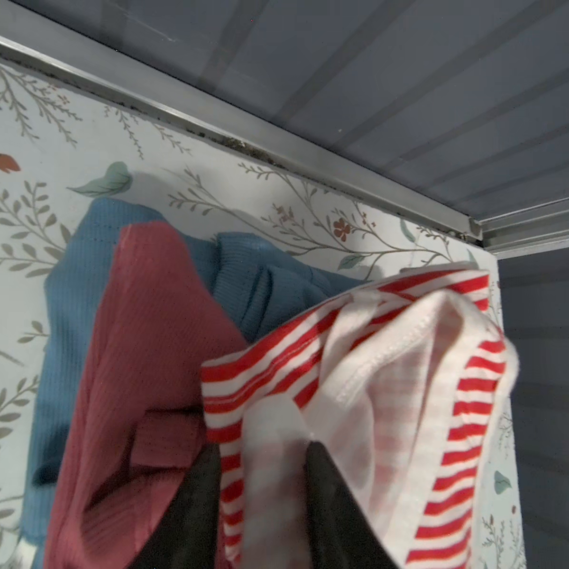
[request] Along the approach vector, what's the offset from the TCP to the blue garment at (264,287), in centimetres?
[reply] Approximately 7.8 cm.
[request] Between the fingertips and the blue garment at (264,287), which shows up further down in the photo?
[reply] The fingertips.
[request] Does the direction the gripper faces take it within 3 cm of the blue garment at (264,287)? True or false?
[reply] True.
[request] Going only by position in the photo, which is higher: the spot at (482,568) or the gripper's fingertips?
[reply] The gripper's fingertips.
